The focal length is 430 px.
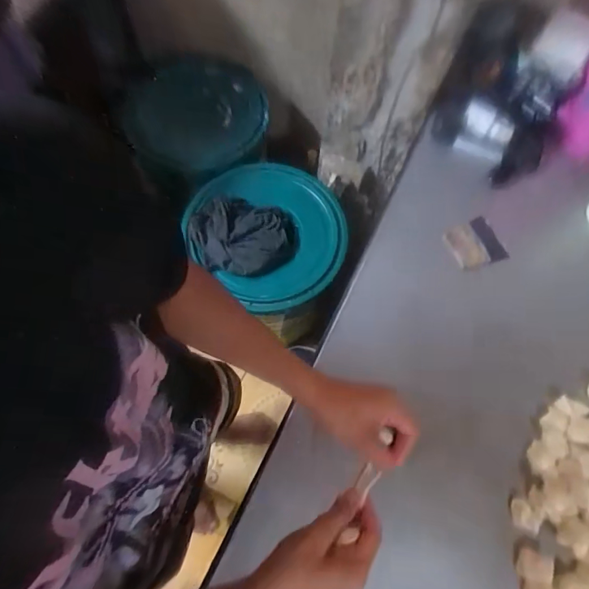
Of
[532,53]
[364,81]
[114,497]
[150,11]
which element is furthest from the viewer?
[150,11]

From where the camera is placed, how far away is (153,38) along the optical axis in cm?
108.2

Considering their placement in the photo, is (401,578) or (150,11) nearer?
(401,578)

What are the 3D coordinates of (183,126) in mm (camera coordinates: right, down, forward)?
(-316, -477, 1210)

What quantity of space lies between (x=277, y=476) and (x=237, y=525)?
0.279 ft

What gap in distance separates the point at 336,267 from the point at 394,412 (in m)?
0.658

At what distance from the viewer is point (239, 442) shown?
136.1 cm

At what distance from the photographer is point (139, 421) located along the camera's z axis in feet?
1.141

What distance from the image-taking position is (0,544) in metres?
0.262

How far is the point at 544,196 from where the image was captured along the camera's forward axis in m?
0.831

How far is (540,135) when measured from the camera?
32.80 inches

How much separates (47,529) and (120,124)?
1170mm

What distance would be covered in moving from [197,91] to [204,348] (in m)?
0.911

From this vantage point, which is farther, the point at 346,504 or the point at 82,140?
the point at 82,140

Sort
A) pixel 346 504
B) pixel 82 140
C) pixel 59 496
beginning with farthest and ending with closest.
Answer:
pixel 82 140 → pixel 346 504 → pixel 59 496

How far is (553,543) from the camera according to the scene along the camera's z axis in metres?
0.604

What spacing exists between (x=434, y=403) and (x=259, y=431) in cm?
79.3

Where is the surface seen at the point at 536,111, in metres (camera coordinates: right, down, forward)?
(0.466, -0.352, 0.819)

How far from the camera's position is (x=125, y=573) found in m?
0.420

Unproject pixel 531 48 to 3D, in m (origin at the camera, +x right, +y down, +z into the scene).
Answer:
(0.425, -0.441, 0.765)

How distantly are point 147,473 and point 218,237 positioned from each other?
2.363ft

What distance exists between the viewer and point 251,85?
1137 millimetres

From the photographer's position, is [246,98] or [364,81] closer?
[364,81]
